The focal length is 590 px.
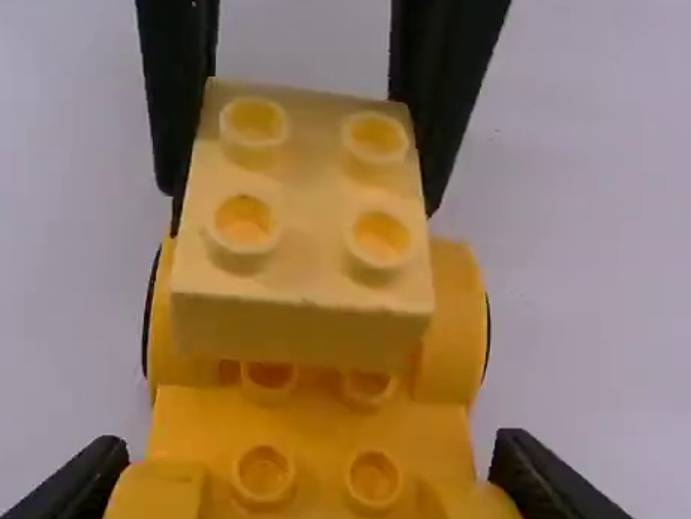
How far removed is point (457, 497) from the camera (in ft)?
0.267

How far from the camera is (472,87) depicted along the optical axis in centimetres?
8.4

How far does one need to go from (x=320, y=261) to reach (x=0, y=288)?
85mm

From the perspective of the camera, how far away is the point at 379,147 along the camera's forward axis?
0.275ft

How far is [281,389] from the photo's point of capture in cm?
9.1

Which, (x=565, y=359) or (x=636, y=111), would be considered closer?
(x=565, y=359)

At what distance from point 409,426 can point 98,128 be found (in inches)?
4.61

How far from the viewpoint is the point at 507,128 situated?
0.194 metres

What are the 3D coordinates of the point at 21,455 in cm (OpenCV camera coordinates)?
(-5.8, 3.5, 10.2)

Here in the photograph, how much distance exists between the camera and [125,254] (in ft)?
0.437

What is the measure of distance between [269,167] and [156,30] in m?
0.022

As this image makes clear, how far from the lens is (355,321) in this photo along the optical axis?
0.241ft

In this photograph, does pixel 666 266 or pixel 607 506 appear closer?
pixel 607 506

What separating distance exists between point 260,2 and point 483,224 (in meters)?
0.120

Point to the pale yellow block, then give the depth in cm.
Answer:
(308, 200), 7.7 cm

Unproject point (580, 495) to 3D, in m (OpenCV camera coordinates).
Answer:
(0.028, 0.028, 0.072)

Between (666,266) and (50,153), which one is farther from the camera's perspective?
(666,266)

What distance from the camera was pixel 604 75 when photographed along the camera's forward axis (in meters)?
0.227
